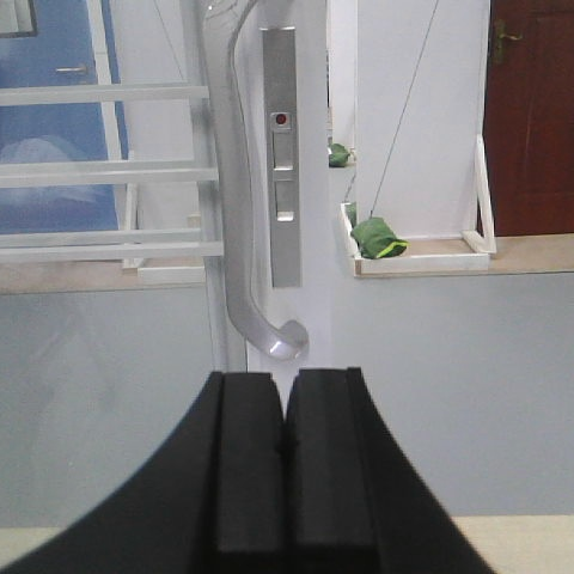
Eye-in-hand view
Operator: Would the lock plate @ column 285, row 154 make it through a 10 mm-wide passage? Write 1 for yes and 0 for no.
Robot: 0
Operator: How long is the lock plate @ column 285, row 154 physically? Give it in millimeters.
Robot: Roughly 214 mm.
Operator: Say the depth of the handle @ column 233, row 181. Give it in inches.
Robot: Roughly 17.3 in.
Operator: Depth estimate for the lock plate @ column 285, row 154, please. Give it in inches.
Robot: Roughly 19.2 in.
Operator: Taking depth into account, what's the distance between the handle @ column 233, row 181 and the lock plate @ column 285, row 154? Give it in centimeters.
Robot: Roughly 6.8 cm.
